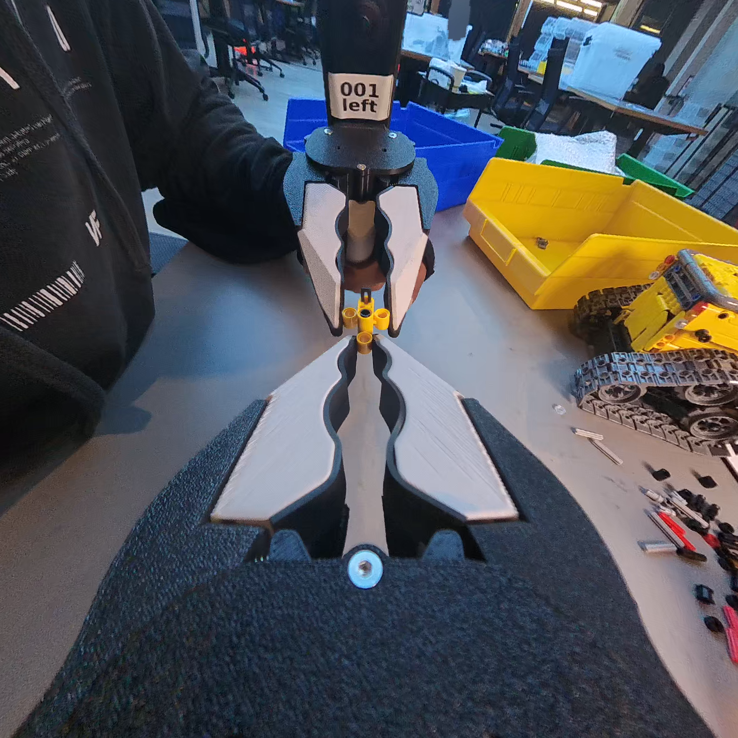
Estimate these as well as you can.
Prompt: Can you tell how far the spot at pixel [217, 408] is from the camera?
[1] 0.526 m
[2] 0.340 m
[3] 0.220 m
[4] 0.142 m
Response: 3

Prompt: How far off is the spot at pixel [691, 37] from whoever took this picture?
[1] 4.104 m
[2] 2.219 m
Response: 1

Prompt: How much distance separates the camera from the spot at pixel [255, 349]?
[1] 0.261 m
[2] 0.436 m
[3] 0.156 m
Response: 1

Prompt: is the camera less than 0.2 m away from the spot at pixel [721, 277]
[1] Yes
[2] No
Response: 2

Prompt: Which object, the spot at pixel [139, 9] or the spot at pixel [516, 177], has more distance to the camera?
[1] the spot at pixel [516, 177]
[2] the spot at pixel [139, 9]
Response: 1

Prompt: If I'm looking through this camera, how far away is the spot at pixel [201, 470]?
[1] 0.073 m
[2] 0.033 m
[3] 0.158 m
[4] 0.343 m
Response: 1

